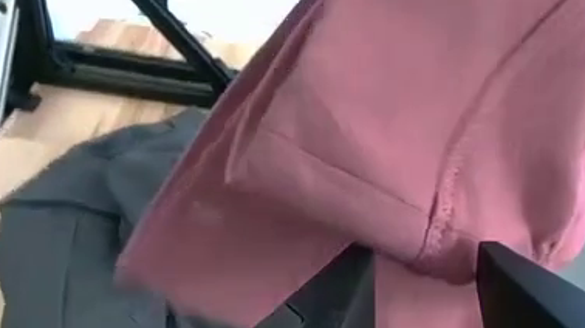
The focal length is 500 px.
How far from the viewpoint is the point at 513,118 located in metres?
0.11

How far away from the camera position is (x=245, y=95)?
0.11 meters

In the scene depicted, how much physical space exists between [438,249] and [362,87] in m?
0.04

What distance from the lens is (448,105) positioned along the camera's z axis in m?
0.10

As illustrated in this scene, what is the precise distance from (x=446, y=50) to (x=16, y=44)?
596 millimetres

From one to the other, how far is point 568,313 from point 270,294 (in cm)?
7.3

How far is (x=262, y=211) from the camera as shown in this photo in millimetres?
115

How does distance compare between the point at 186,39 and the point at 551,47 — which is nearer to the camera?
the point at 551,47

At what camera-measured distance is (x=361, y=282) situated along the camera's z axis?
0.08 meters

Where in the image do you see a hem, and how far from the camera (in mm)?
(417, 239), 101 mm

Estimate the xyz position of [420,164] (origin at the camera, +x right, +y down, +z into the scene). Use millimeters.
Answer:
(27, 0, 103)

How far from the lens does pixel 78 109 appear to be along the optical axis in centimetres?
60.8

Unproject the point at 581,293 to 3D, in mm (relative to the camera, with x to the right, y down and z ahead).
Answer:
(45, 20, 71)

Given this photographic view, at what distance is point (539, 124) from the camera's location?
0.348ft

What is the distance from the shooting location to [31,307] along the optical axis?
0.32 metres

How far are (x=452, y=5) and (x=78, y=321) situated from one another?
0.962 feet

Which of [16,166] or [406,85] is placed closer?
[406,85]

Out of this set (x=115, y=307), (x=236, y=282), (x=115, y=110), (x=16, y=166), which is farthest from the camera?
(x=115, y=110)
